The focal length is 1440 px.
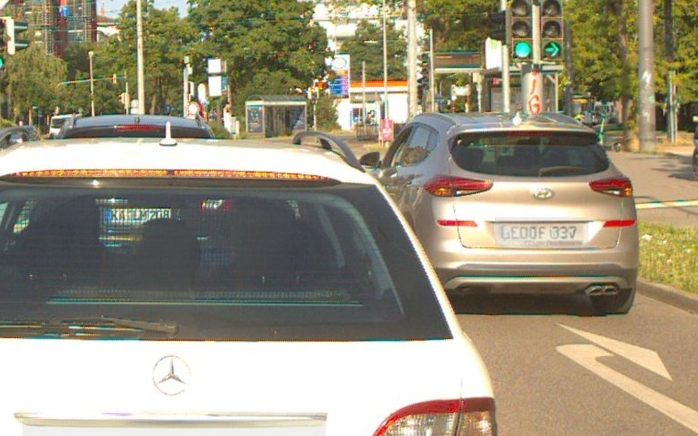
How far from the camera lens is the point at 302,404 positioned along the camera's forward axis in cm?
336

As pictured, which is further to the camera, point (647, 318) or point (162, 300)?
point (647, 318)

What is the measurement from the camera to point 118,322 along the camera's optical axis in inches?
127

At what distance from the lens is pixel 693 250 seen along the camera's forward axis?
15.8 meters

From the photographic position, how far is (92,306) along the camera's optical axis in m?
3.44

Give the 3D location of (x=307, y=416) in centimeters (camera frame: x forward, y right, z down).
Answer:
(331, -10, 43)

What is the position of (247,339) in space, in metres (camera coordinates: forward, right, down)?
(3.29, -0.23, 0.26)

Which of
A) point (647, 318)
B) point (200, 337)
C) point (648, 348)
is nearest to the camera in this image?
point (200, 337)

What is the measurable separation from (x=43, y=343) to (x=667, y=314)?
378 inches

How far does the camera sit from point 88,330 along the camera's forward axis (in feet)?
10.8

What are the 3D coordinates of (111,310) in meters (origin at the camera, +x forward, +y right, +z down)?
(3.32, -0.55, 0.21)

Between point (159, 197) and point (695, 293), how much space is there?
32.6 feet

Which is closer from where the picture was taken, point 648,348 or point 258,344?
point 258,344

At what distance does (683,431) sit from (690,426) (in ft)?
0.46

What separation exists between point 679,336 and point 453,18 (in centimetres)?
6327

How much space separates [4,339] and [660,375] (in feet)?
22.4

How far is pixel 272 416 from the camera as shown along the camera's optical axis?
10.8 ft

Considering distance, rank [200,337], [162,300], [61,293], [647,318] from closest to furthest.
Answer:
[200,337], [162,300], [61,293], [647,318]

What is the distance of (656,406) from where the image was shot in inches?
333

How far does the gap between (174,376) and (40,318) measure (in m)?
0.36

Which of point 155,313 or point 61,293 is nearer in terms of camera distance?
point 155,313

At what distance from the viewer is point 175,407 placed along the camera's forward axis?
3271mm

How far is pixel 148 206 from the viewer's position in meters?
3.45
